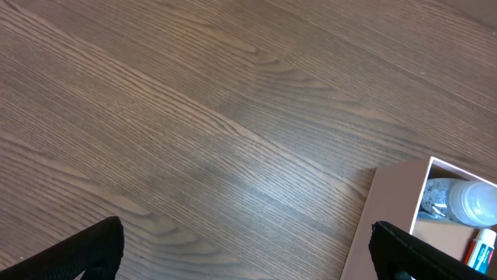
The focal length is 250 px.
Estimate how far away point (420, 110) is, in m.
0.397
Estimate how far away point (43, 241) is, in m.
0.309
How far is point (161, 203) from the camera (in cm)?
33.1
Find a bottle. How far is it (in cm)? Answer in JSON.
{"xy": [458, 201], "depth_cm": 24.1}
